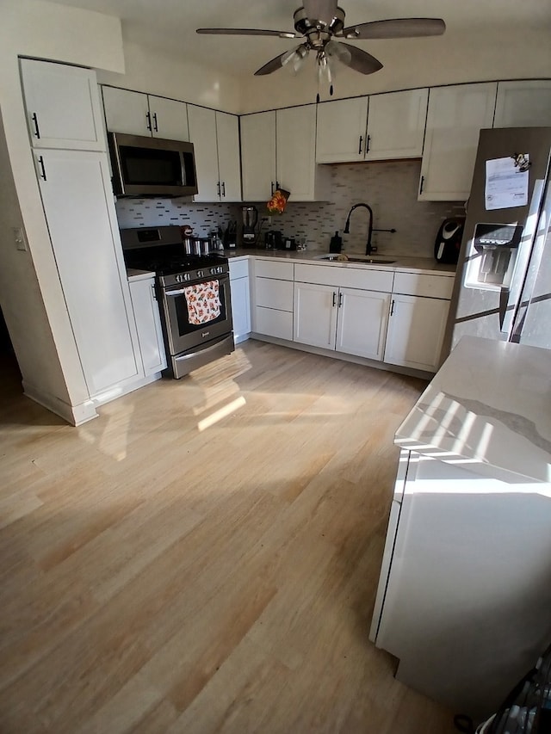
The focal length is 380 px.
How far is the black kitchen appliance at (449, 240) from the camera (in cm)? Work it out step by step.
Opposite edges: (453, 216), (444, 264)
Physical span ≈ 38.0 cm
Apparent span = √((453 - 444)² + (264 - 216)²) = 49 px
Depth = focal length × physical span / apparent span = 380 × 38.0 / 49 = 294.7 cm
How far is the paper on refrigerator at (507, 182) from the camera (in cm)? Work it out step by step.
Opposite edges: (507, 156), (507, 209)
Physical span ≈ 31.3 cm
Apparent span = 209 - 156 = 53 px
Depth = focal length × physical span / apparent span = 380 × 31.3 / 53 = 224.4 cm
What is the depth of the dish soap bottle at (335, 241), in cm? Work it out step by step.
Opposite edges: (336, 230), (335, 254)
Physical span ≈ 22.7 cm
Apparent span = √((336 - 335)² + (254 - 230)²) = 24 px
Depth = focal length × physical span / apparent span = 380 × 22.7 / 24 = 359.4 cm
